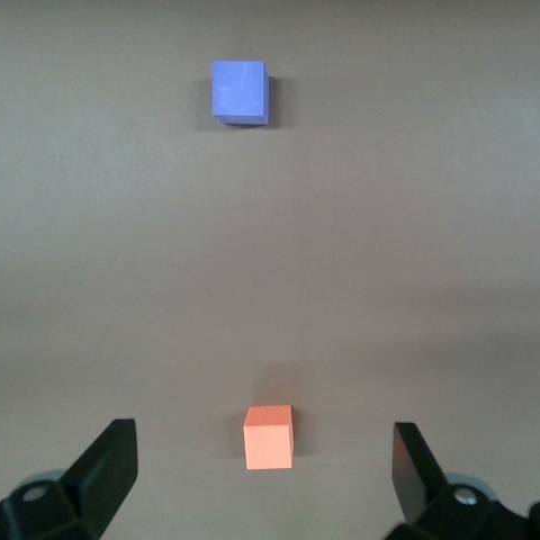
- If the photo were a map with north at the top, would the orange block at <268, 424> be north of the blue block at <241, 83>?
A. no B. yes
- A. no
- If objects were handed over in order from the top of the image to the bottom, which of the orange block at <268, 424> or the blue block at <241, 83> would be handed over first?
A. the blue block B. the orange block
- A. the blue block
